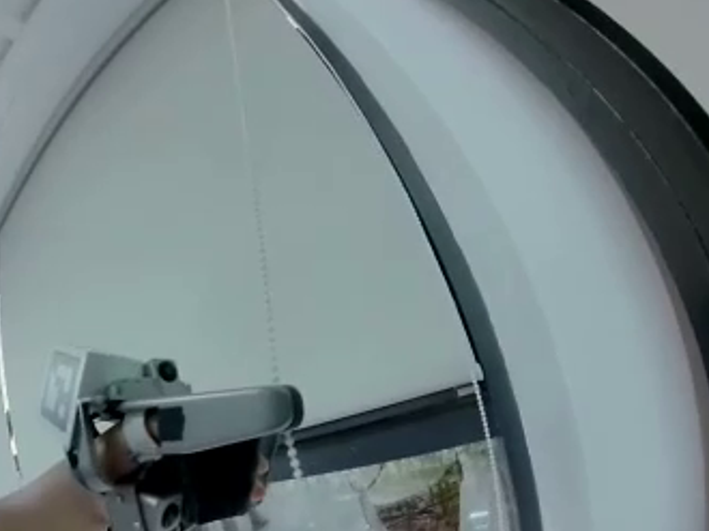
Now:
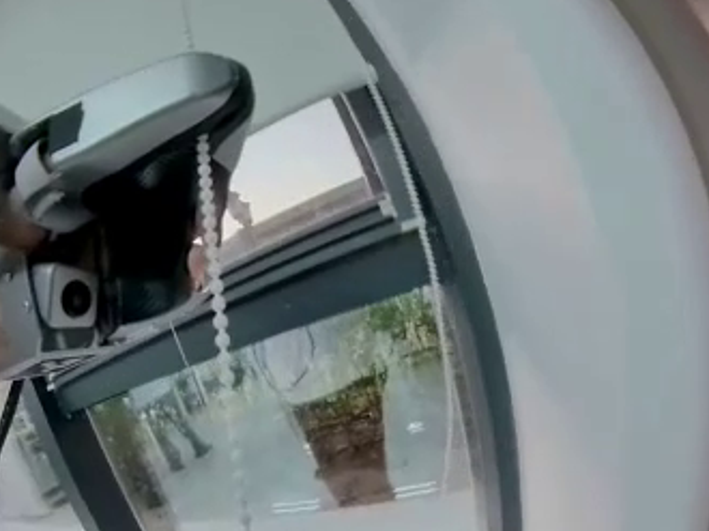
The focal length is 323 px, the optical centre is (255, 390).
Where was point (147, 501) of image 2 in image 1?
out of view
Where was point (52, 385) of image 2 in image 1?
hidden
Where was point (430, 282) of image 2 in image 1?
[484, 436]
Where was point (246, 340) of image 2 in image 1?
[317, 472]
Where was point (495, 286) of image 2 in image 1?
[540, 453]
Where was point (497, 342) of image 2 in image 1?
[539, 501]
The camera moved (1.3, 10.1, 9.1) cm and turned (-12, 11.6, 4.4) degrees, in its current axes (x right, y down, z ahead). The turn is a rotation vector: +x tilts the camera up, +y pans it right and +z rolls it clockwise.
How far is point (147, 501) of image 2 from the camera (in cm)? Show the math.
In image 1: out of view, so can't triangulate
Estimated depth ≈ 82.7 cm
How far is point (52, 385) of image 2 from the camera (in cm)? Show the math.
In image 1: hidden, so can't triangulate
Estimated depth ≈ 70.3 cm
